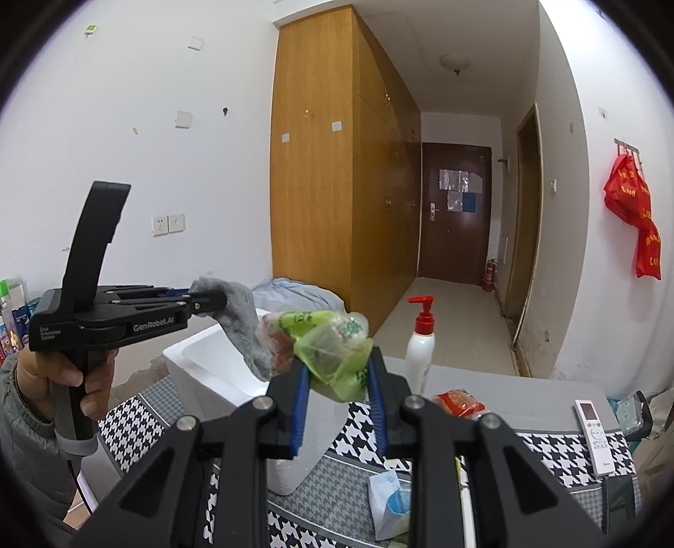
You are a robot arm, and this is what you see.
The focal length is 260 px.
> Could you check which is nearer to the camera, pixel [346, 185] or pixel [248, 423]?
pixel [248, 423]
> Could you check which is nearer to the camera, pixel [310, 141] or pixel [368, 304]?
pixel [310, 141]
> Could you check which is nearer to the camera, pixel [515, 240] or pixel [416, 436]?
pixel [416, 436]
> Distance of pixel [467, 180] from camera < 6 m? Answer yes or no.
Yes.
